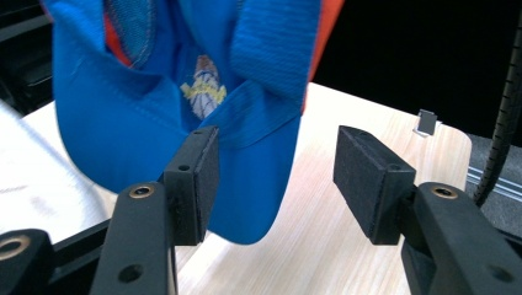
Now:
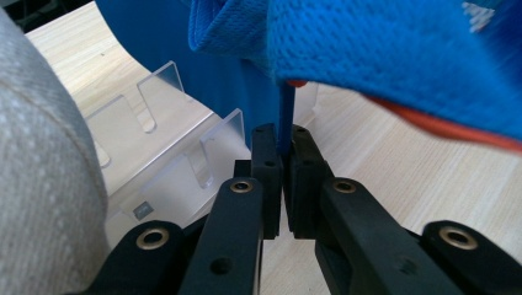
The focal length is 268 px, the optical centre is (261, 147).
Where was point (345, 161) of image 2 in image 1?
hidden
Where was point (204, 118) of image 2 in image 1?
hidden
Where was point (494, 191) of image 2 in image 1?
[342, 209]
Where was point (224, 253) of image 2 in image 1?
on the gripper
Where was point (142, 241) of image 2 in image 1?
on the gripper
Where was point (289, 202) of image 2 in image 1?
on the gripper
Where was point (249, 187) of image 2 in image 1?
on the gripper
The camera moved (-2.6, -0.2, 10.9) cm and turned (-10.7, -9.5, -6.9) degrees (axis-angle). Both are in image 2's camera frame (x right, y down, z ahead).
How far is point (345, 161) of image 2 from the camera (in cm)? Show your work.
In image 1: hidden, so can't triangulate
Depth ≈ 20.3 cm
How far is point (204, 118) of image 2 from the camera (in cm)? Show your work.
In image 1: hidden, so can't triangulate
Depth ≈ 23.4 cm
